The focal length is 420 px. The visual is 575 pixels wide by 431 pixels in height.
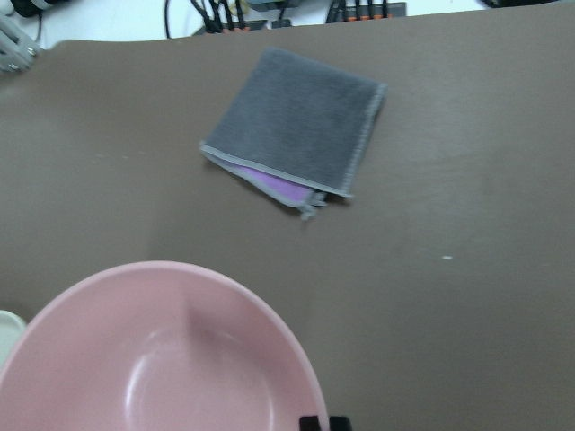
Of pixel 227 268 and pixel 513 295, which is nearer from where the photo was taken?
pixel 513 295

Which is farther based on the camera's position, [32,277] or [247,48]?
[247,48]

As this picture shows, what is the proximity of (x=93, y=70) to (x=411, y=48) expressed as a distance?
1.056ft

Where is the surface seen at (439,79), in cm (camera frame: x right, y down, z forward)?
(12.7, -11.3, 34.9)

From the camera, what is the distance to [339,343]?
0.952ft

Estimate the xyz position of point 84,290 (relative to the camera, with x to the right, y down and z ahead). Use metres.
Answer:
(-0.084, 0.032, 0.171)

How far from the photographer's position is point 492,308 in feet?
0.911

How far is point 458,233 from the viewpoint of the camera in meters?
0.300

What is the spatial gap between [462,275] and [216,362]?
18.2 cm

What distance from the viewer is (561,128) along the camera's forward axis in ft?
1.022

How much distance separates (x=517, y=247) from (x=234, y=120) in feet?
0.801

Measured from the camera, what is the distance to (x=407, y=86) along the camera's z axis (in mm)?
353

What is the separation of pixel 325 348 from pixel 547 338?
143 mm

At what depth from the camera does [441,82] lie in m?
0.348

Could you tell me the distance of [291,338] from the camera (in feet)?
0.564

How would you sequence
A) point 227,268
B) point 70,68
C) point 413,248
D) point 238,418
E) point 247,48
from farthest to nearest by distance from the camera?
1. point 70,68
2. point 247,48
3. point 227,268
4. point 413,248
5. point 238,418

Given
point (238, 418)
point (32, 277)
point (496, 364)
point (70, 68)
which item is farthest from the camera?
point (70, 68)

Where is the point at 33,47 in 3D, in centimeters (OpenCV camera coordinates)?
(-27.6, -18.1, 44.8)

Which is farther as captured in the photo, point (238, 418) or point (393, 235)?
point (393, 235)

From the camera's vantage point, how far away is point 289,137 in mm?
350

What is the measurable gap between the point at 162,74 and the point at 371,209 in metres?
0.254

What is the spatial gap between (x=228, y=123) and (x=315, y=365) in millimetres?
212

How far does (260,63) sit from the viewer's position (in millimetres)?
384
